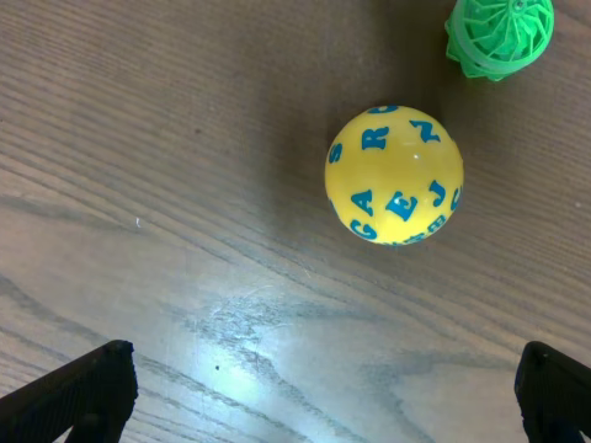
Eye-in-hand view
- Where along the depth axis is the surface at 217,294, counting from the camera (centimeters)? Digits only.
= 23.3
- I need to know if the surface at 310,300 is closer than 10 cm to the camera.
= No
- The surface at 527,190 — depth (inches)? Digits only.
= 8.7
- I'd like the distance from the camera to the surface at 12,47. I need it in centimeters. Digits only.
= 23.5
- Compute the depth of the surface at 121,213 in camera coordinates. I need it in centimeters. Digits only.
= 23.4
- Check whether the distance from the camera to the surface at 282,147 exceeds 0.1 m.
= Yes
